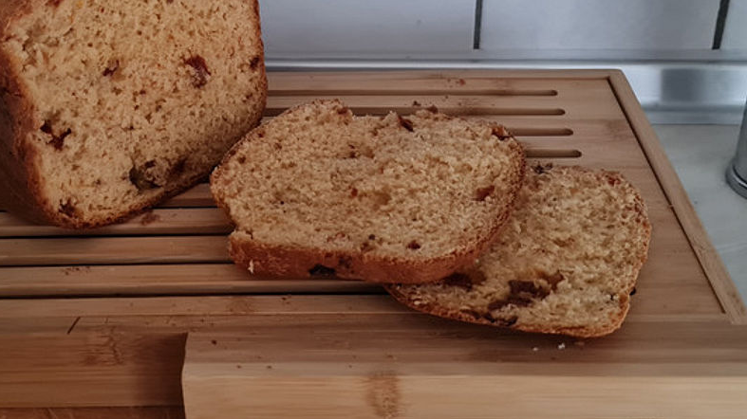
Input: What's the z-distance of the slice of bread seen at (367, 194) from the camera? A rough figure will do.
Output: Around 555 mm.
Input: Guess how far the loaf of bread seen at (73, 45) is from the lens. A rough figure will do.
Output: Around 540 mm.
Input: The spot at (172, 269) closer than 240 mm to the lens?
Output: No.
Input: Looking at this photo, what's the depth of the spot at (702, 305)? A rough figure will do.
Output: Around 514 mm.
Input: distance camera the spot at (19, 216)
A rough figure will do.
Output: Around 573 mm.
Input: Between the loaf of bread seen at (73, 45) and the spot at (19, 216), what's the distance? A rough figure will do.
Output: Around 85 mm.
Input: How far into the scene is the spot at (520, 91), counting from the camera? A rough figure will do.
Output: Around 652 mm.
